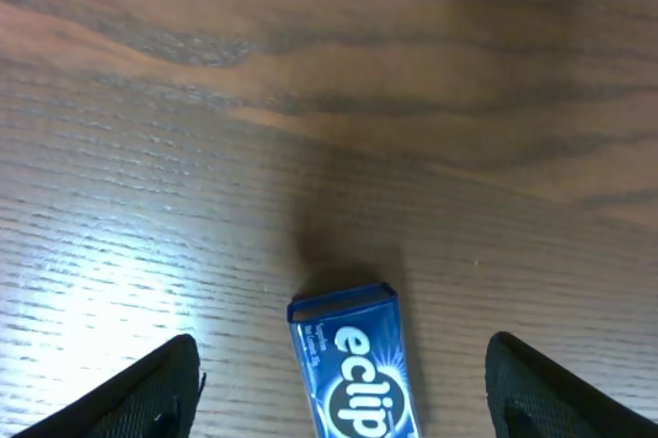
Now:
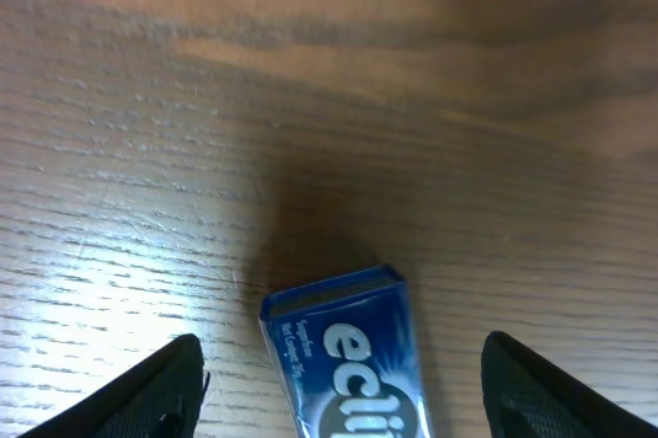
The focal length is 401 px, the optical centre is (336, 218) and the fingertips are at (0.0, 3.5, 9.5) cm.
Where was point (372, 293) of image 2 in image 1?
[372, 304]
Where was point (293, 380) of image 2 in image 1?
[311, 368]
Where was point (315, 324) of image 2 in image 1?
[329, 327]
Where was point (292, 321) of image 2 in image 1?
[312, 324]
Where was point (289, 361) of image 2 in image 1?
[309, 353]
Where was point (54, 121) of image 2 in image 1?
[133, 166]
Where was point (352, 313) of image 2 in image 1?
[357, 319]
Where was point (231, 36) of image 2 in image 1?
[271, 105]
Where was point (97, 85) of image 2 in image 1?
[167, 140]
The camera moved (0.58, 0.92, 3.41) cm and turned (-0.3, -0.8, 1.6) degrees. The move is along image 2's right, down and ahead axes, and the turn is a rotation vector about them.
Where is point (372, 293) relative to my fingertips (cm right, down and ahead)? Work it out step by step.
In image 1: (372, 304)
Lens distortion: small
Corrected for the turn = (372, 304) rotated by (0.3, 0.8, -1.6) degrees = (380, 301)
Disparity in x = 380 - 372 = 8 px, too small to triangulate
Estimated depth ≈ 9.8 cm
Right of the camera = (x - centre x) · depth / focal length = (372 - 336) · 9.8 / 401 = 0.9 cm
Down from the camera = (y - centre y) · depth / focal length = (293 - 218) · 9.8 / 401 = 1.8 cm
From the fingertips = (right, down, depth) - fingertips = (0.9, 1.8, 9.8) - (0.0, 3.5, 9.5) = (0.9, -1.7, 0.3) cm
Between the fingers? maybe
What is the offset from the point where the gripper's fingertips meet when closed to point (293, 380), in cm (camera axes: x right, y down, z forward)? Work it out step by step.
In image 1: (311, 368)
Lens distortion: small
Corrected for the turn = (311, 368) rotated by (0.3, 0.8, -1.6) degrees = (321, 366)
Disparity in x = 321 - 293 = 28 px
Pixels from centre = 321 - 336 = -15 px
Depth = (focal length · move right - pixels from centre · move ahead) / disparity = (401 · 0.58 - (-15) · 3.41) / 28 = (232.58 - (-51.15)) / 28 = 283.73 / 28 = 10.1 cm
Right of the camera = (x - centre x) · depth / focal length = (293 - 336) · 10.1 / 401 = -1.1 cm
Down from the camera = (y - centre y) · depth / focal length = (380 - 218) · 10.1 / 401 = 4.1 cm
From the fingertips = (right, down, depth) - fingertips = (-1.1, 4.1, 10.1) - (0.0, 3.5, 9.5) = (-1.1, 0.6, 0.6) cm
Between the fingers? yes
